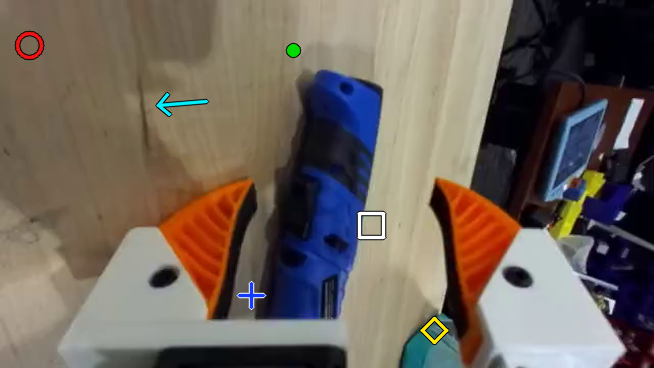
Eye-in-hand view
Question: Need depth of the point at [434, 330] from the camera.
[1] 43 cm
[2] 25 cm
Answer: 1

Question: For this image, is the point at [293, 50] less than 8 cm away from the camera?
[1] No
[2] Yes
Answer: 1

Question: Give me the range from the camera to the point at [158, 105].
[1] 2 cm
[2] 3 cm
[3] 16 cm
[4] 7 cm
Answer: 3

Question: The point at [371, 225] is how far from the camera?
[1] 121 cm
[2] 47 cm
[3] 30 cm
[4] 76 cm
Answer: 3

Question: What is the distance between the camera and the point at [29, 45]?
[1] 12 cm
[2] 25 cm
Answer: 1

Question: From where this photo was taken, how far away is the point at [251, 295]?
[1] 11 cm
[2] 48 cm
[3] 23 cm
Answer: 3

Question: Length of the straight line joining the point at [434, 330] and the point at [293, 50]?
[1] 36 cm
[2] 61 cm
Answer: 1

